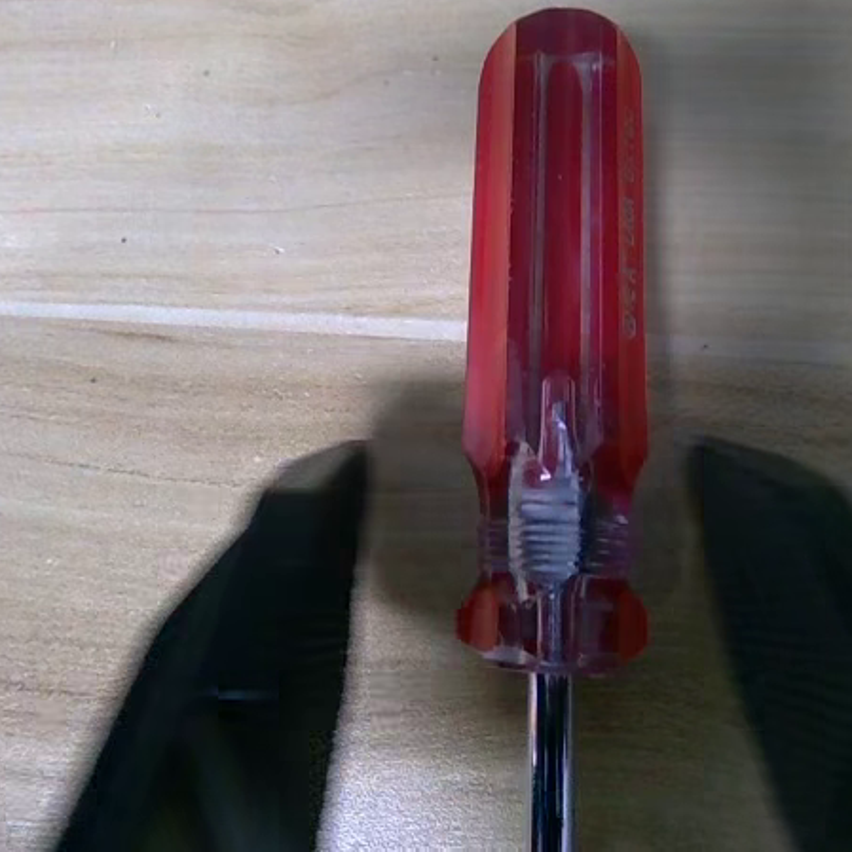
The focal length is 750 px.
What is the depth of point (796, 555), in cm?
7.7
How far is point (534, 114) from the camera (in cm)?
10.3
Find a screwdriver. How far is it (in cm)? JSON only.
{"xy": [555, 350], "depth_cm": 9.5}
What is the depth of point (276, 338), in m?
0.121
